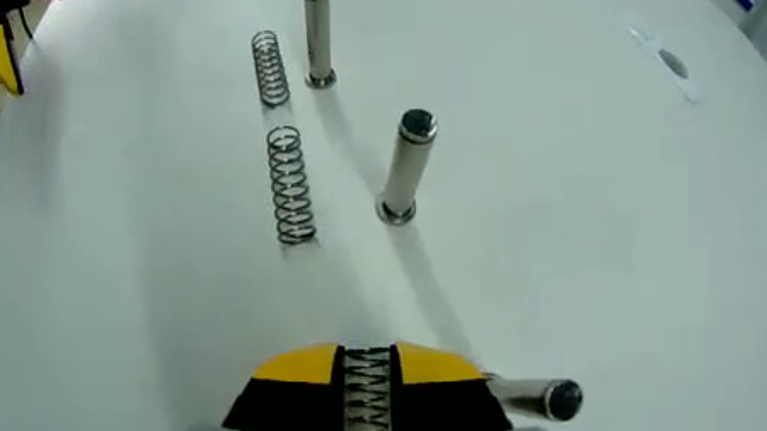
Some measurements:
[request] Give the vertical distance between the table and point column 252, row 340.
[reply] Roughly 0.000 m
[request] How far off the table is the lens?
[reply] Roughly 0.139 m
